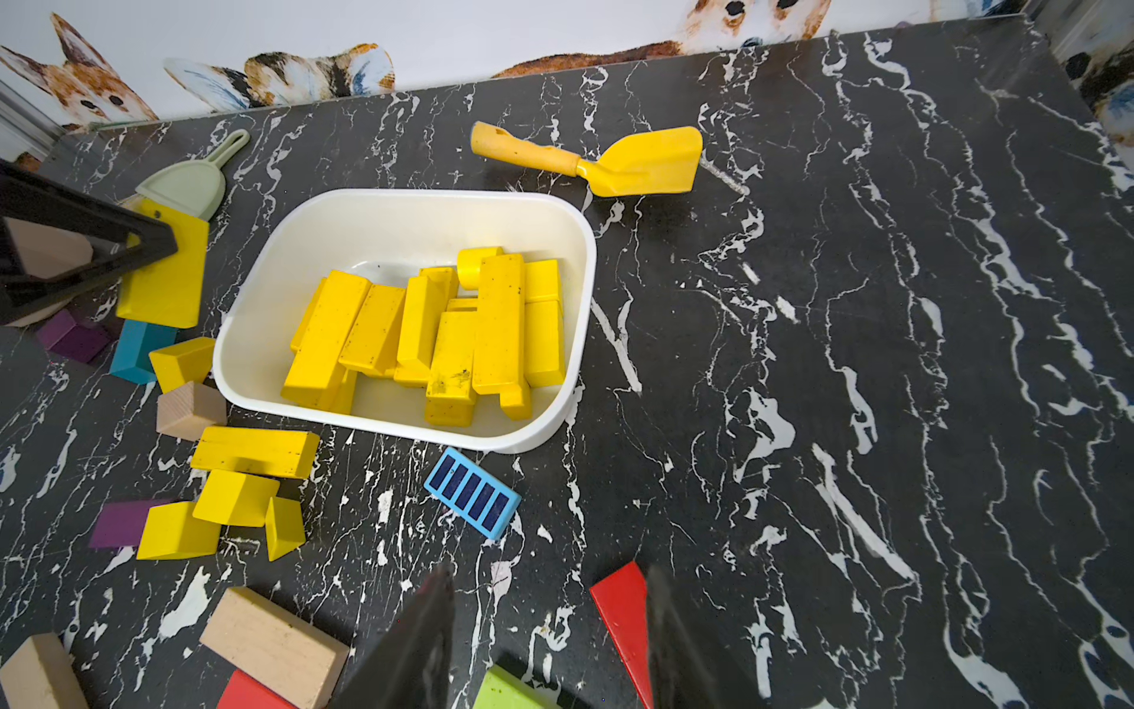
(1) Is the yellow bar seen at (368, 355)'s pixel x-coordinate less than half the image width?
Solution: Yes.
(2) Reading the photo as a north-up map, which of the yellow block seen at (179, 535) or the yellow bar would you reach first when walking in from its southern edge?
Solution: The yellow block.
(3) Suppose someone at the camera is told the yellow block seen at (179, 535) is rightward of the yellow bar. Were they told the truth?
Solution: No.
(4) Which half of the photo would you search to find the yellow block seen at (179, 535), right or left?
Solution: Left.
